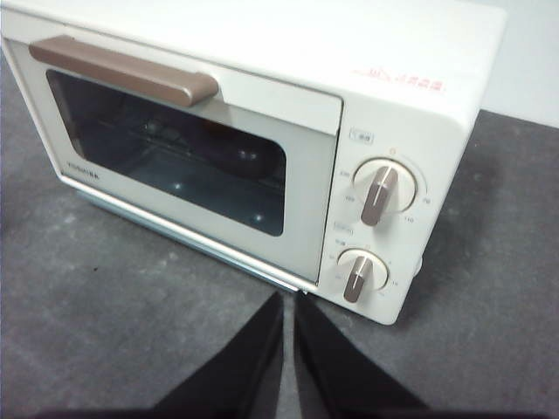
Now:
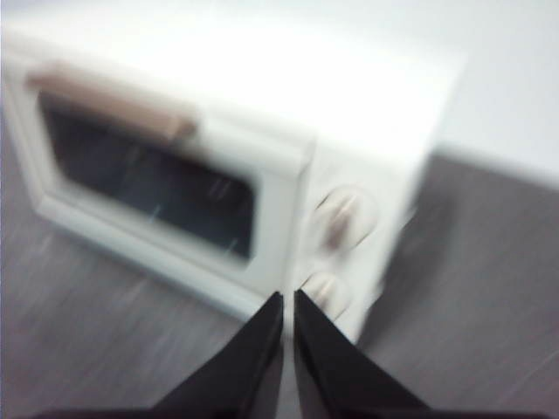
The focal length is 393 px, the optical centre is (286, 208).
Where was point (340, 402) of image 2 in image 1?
on the gripper
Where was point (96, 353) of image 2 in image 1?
[130, 325]
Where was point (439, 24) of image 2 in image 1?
out of view
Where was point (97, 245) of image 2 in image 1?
[126, 215]
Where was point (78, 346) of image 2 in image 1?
[111, 318]
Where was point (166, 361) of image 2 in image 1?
[201, 333]
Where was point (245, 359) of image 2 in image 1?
on the gripper
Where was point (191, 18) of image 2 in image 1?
out of view
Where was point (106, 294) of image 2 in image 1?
[137, 265]
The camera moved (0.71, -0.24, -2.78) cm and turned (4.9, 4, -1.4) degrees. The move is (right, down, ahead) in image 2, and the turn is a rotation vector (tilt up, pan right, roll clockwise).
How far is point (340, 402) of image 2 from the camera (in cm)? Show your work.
Match in image 1: it moves with the camera, so can't triangulate
Estimated depth ≈ 6.6 cm
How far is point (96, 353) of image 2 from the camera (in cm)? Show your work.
Match in image 1: (130, 325)
Lens distortion: small
Without the rotation = (130, 325) rotated by (-4.9, -4, 1.4) degrees = (88, 363)
Disparity in y = 363 - 353 = 10 px
Pixels from centre = 363 - 208 = 155 px
Depth = (focal length * move down - pixels from centre * move ahead) / disparity = (393 * (-0.24) - 155 * (-2.78)) / 10 = (-94.32 - (-430.9)) / 10 = 336.58 / 10 = 33.7 cm
